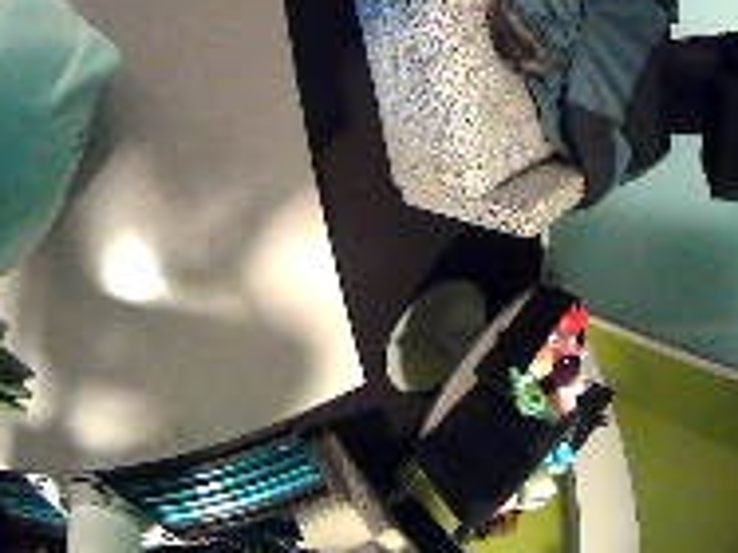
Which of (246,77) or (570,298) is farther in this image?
(570,298)

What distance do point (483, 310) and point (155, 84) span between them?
5.410ft

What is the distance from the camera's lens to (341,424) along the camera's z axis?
142.1 centimetres

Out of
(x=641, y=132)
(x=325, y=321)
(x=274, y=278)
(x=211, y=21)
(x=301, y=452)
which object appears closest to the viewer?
(x=211, y=21)

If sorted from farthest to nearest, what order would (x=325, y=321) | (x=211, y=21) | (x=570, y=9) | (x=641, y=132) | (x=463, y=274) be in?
(x=463, y=274), (x=641, y=132), (x=570, y=9), (x=325, y=321), (x=211, y=21)

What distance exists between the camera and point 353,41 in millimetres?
788

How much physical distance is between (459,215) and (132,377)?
77.6 cm

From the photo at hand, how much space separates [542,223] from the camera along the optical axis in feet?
2.033

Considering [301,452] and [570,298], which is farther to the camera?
[570,298]

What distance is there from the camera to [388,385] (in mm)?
1462

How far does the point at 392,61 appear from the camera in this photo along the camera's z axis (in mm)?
684

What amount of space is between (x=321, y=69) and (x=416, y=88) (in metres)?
0.355

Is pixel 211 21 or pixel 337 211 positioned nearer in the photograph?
pixel 211 21

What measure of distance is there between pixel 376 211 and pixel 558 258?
1.603 metres

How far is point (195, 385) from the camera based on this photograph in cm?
19.7

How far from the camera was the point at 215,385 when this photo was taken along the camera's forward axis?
0.204 metres

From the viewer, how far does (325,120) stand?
862mm

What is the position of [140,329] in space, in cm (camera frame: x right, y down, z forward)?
(-14.7, 4.3, 16.6)

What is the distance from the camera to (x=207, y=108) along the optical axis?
13.7 centimetres

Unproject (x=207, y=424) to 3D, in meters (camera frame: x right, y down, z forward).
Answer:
(-0.125, 0.124, 0.213)

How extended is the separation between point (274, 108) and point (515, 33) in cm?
71.1

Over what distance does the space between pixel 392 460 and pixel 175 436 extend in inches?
74.49

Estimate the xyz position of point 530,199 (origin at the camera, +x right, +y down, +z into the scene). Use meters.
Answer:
(0.385, -0.166, 0.628)
